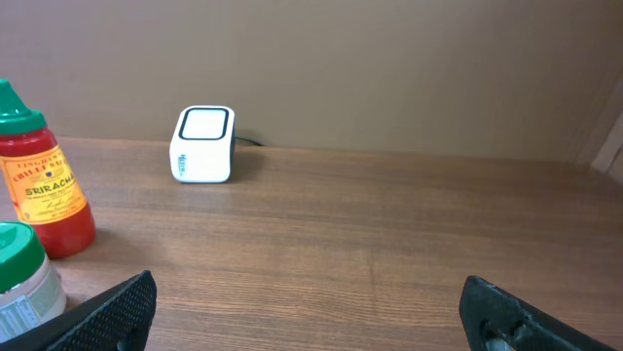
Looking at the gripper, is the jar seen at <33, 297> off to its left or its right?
Left
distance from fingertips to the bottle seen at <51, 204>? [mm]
334 millimeters
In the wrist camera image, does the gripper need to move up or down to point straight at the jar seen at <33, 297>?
Down
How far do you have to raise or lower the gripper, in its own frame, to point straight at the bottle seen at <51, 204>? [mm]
85 millimeters down
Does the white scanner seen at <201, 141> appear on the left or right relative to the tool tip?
Left
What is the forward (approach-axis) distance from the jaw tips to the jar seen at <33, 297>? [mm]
109 millimeters
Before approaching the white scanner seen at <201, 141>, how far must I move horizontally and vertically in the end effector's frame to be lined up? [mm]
165 millimeters to the left / 83 millimeters down
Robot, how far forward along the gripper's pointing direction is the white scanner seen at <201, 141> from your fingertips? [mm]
384 millimeters
